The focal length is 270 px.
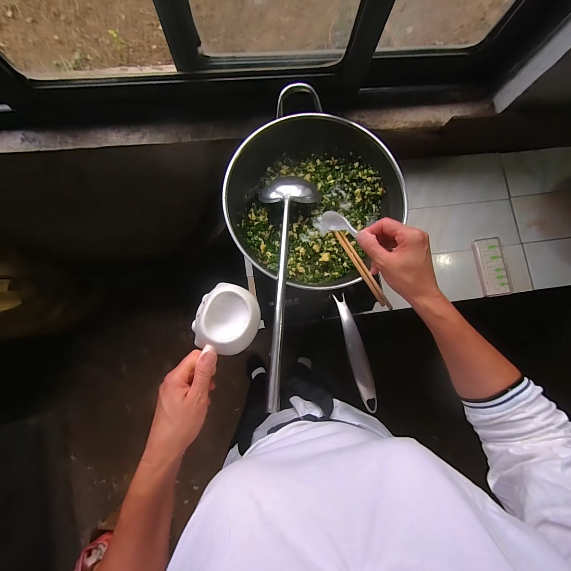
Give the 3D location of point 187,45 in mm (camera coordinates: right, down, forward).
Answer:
(-185, -453, 507)

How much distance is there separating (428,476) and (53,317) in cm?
133.9

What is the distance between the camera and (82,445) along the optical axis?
1.22 metres

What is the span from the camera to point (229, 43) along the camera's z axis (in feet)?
5.37

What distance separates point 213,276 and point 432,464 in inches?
39.79

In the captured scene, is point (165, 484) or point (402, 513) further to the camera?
point (165, 484)

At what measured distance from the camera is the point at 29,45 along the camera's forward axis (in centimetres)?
150.9

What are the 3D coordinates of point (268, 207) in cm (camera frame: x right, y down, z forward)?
(-3.6, -16.4, 56.7)

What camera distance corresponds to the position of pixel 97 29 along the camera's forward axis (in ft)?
5.32

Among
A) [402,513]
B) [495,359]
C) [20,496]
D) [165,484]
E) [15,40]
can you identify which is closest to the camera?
[402,513]

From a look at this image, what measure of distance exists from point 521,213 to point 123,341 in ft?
5.28

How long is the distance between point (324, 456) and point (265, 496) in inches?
2.66

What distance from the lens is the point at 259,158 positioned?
0.57 m

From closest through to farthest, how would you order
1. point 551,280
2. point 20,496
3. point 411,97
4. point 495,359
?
point 495,359 < point 411,97 < point 551,280 < point 20,496

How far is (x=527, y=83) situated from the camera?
0.59 m

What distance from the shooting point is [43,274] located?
99.4 cm

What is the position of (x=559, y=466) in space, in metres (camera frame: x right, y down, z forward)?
(0.266, 0.175, 0.260)

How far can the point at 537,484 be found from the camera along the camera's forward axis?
0.816 feet

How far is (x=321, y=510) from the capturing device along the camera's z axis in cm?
21.5

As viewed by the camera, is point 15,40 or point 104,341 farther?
point 15,40

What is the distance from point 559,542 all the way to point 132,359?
57.39 inches

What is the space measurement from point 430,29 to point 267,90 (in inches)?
70.98
